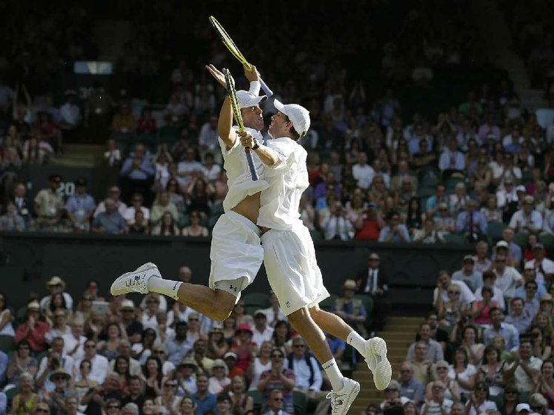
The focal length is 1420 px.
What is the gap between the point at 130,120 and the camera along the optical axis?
2274 centimetres

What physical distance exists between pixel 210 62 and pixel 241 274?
46.3ft

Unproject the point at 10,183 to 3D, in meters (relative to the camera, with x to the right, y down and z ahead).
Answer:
(-3.80, -0.34, 20.24)

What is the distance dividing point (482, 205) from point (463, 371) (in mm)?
4120

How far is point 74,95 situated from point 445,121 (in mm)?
6049

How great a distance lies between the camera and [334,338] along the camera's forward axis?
54.8 feet

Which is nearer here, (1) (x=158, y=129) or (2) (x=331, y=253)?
(2) (x=331, y=253)

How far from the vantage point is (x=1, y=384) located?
16.4 m

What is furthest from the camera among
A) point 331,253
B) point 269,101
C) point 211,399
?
point 269,101

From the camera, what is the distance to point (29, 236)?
19130mm

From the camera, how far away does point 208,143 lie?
21.7 metres

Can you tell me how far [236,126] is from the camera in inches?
427

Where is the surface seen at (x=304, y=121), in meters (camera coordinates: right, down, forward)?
(0.21, -0.66, 10.77)

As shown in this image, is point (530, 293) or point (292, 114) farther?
point (530, 293)

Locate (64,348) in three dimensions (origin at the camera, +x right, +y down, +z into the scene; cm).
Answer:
(-249, 165, 1660)

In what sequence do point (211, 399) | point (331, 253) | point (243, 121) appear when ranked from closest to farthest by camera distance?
point (243, 121)
point (211, 399)
point (331, 253)

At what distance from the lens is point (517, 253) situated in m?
18.4

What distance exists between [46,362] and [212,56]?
9451mm

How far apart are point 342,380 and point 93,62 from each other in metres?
14.9

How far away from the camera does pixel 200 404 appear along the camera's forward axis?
51.7ft

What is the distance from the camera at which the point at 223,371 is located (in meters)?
16.2

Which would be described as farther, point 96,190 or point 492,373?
point 96,190

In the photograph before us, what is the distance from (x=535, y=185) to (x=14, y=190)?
24.1 feet
